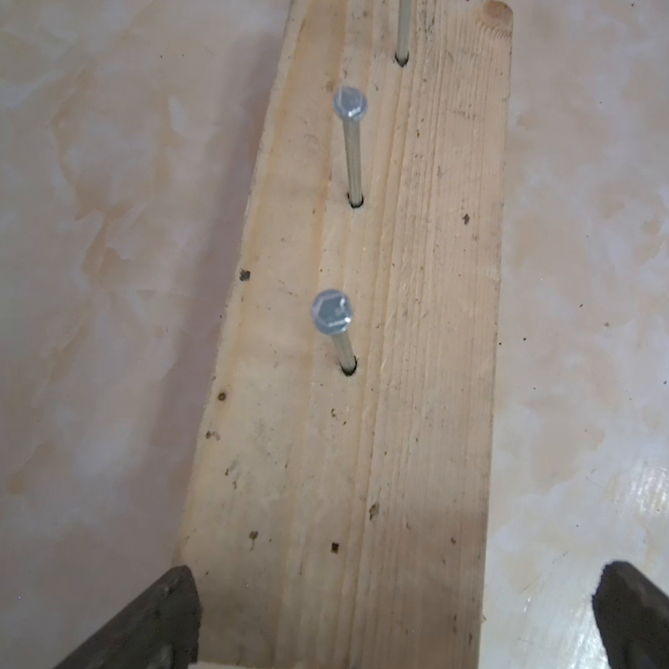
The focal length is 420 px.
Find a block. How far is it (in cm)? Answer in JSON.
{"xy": [360, 452], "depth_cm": 11.4}
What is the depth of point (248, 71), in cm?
18.4
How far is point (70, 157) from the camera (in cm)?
16.8
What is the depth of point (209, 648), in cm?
10.0
